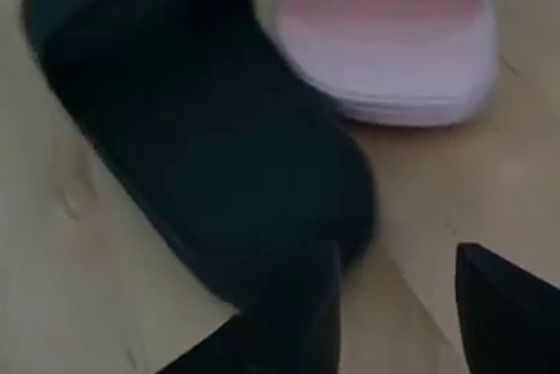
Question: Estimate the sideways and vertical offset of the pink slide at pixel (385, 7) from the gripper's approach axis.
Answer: Go 0.5 centimeters right and 4.0 centimeters up.

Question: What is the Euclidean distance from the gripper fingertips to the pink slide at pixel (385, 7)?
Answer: 16.2 centimeters in a straight line.

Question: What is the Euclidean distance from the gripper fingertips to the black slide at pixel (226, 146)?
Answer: 13.5 centimeters in a straight line.

